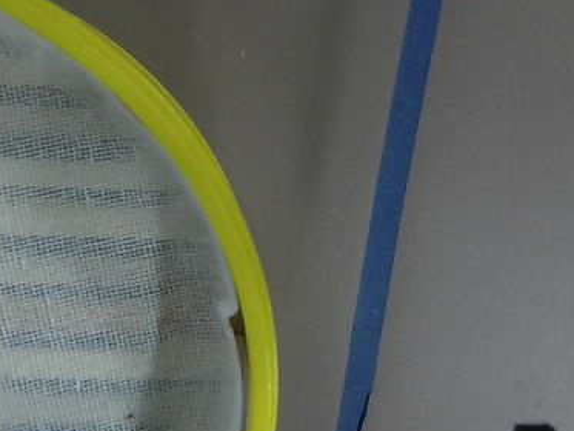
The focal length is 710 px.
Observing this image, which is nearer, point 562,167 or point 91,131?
point 91,131

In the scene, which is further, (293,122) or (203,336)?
(293,122)

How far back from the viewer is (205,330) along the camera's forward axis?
0.672 feet

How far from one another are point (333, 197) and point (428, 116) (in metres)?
0.040

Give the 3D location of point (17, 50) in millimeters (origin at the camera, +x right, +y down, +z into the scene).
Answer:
(-73, -45, 187)

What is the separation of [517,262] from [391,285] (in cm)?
4.3

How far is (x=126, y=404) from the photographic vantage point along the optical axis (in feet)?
0.682

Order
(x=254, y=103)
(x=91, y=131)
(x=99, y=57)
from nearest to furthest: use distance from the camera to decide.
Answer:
(x=99, y=57) < (x=91, y=131) < (x=254, y=103)

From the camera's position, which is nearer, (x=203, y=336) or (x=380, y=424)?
(x=203, y=336)

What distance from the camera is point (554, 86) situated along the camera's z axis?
23.3 centimetres

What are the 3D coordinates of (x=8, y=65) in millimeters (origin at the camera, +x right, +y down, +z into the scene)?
(-76, -41, 188)

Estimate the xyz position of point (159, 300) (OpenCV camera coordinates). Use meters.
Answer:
(-0.037, 0.025, 0.204)

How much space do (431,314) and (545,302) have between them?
0.128 ft

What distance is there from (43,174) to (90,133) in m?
0.018

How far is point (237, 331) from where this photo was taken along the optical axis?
7.40 inches

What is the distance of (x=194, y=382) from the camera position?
20.7 cm

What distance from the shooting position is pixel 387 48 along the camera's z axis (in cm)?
22.5

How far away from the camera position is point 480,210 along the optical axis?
0.780 ft

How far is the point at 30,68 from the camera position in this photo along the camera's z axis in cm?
18.9

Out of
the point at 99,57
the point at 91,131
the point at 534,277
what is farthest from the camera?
the point at 534,277

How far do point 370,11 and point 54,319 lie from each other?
0.134m

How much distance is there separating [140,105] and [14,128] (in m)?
0.053

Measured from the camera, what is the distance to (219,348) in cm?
20.5
